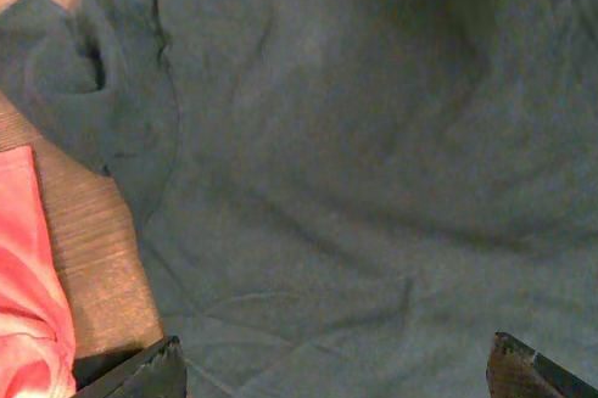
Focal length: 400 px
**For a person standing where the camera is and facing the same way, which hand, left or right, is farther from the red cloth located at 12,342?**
Right

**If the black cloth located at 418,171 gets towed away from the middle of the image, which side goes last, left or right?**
Left

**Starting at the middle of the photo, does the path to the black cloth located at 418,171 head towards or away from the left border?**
Away from

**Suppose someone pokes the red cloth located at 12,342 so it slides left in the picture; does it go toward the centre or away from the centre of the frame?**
Away from the centre

